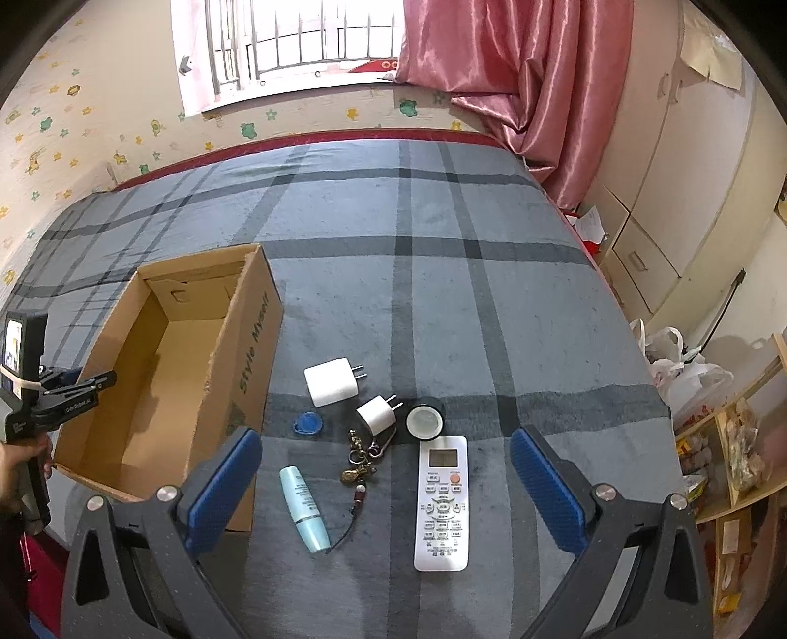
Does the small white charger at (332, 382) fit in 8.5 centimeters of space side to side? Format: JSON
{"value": true}
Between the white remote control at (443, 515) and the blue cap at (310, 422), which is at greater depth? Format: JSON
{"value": "blue cap"}
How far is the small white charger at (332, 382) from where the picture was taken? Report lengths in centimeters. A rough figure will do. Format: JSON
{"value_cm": 32}
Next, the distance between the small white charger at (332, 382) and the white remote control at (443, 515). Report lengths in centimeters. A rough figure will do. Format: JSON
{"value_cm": 18}
